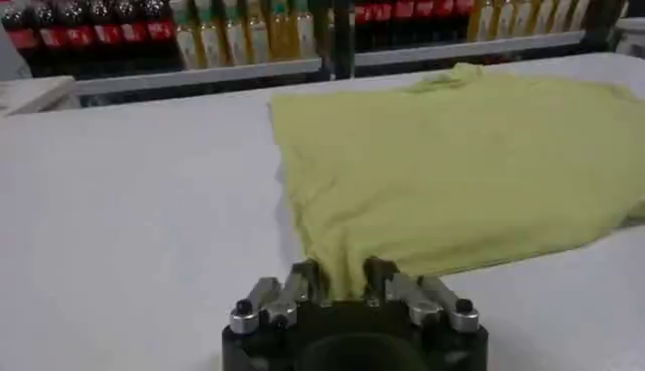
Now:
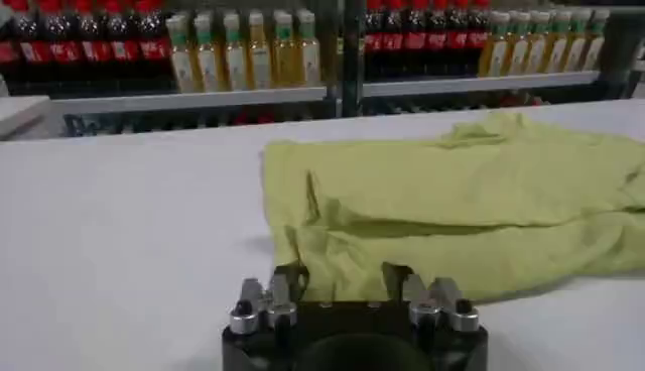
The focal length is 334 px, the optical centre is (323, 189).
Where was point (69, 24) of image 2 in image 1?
[80, 10]
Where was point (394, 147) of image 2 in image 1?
[371, 101]
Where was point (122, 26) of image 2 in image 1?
[129, 9]
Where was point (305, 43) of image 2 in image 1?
[300, 17]
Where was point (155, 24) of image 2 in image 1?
[159, 6]
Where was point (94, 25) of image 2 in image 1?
[104, 9]
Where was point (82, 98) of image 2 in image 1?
[98, 78]
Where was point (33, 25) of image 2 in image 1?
[49, 12]
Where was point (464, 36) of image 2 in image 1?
[451, 3]
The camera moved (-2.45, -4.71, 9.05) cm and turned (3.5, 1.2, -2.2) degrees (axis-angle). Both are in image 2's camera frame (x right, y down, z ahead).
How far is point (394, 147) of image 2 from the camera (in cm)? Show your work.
Same point in image 1: (371, 101)
Lens distortion: small
Corrected for the turn = (371, 101) rotated by (-3.5, -1.2, 2.2) degrees = (366, 124)
Parallax in x = 366 - 394 = -28 px
Pixels from centre = 366 - 323 = 43 px
Depth = (focal length * move right - pixels from centre * move ahead) / parallax = (334 * (-2.45) - 43 * 9.05) / (-28) = (-818.3 - 389.15) / (-28) = -1207.45 / (-28) = 43.1 cm
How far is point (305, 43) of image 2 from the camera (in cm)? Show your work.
Same point in image 1: (300, 17)
Lens distortion: small
Corrected for the turn = (300, 17) rotated by (-3.5, -1.2, 2.2) degrees = (300, 41)
Parallax in x = 300 - 305 = -5 px, too small to triangulate
Estimated depth ~ 96.5 cm
